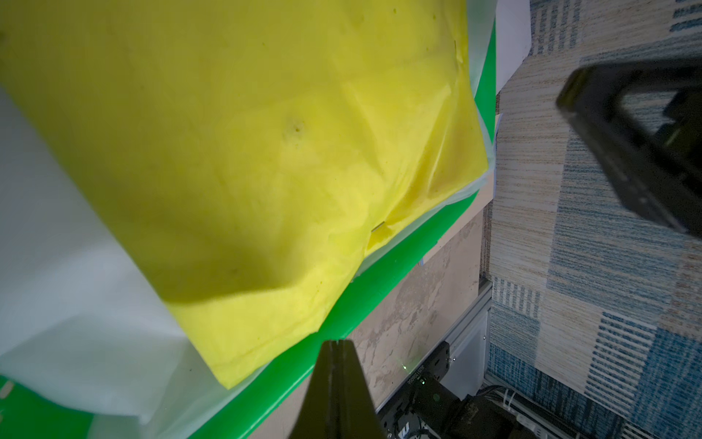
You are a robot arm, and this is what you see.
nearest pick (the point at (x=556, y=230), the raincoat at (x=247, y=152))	raincoat at (x=247, y=152)
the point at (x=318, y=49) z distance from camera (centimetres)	8.7
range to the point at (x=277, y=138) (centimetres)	8.7
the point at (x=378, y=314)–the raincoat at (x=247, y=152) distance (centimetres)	30.2
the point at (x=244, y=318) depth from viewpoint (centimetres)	10.0
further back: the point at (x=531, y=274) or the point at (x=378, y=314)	point at (x=531, y=274)
